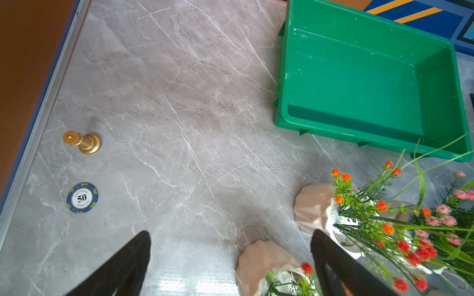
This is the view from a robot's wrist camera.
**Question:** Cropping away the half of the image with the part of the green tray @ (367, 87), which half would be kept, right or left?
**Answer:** left

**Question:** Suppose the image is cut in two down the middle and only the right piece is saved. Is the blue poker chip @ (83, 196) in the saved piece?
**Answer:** no

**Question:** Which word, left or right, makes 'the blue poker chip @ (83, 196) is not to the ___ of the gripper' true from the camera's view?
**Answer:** right

